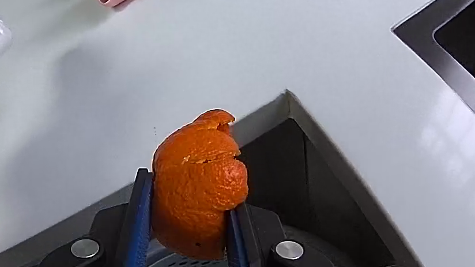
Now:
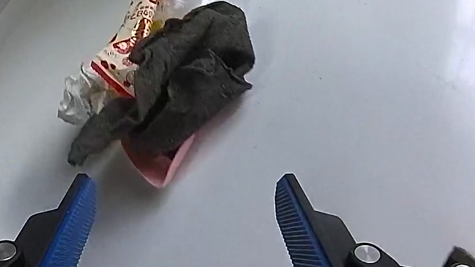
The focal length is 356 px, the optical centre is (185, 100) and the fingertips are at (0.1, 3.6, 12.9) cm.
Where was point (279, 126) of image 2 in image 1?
out of view
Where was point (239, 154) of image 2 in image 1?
[164, 0]
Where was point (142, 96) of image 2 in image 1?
out of view
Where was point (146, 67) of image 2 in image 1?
out of view
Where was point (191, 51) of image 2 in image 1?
out of view
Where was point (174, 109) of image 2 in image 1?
out of view
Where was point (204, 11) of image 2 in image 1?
out of view
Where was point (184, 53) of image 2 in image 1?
out of view
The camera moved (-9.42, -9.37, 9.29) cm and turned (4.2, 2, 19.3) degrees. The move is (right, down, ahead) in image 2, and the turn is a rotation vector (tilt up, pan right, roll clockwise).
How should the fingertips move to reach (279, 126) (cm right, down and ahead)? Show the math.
Same point in image 1: out of view, so can't triangulate
Depth by eye ≈ 23.6 cm
Right of the camera ≈ 6.4 cm
Down from the camera ≈ 1.8 cm
Offset = (right, down, depth) - fingertips = (6.4, 1.8, 23.6) - (0.1, 3.6, 12.9) = (6.3, -1.8, 10.7) cm
Between the fingers? no
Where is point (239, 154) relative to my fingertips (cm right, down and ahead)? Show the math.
Same point in image 1: (164, 0)
Lens distortion: small
Corrected for the turn = (164, 0) rotated by (-4.2, -2, -19.3) degrees = (125, 41)
Shift in x = 125 - 239 = -114 px
Pixels from centre = 125 - 185 = -60 px
Depth = (focal length · move right - pixels from centre · move ahead) / shift = (356 · (-9.42) - (-60) · 9.29) / (-114) = (-3353.52 - (-557.4)) / (-114) = -2796.12 / (-114) = 24.5 cm
Right of the camera = (x - centre x) · depth / focal length = (239 - 185) · 24.5 / 356 = 3.7 cm
Down from the camera = (y - centre y) · depth / focal length = (154 - 100) · 24.5 / 356 = 3.7 cm
Offset = (right, down, depth) - fingertips = (3.7, 3.7, 24.5) - (0.1, 3.6, 12.9) = (3.6, 0.1, 11.6) cm
Between the fingers? no
